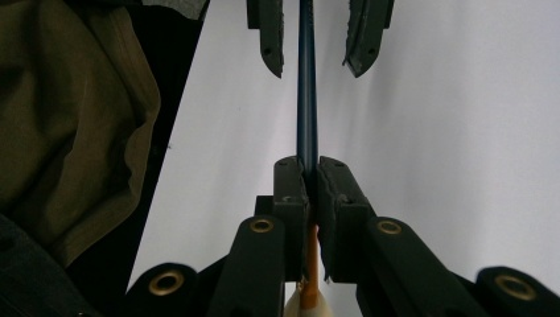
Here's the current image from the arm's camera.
[request] In this picture, how far from the camera is the spot at [254, 111]? (Unit: metres)
[reply] 0.215
[request] In this picture, how far from the camera is the pencil at [305, 112]? (Unit: metres)
[reply] 0.093
[request] In this picture, how far from the camera is the spot at [251, 206]? (Unit: metres)
[reply] 0.199
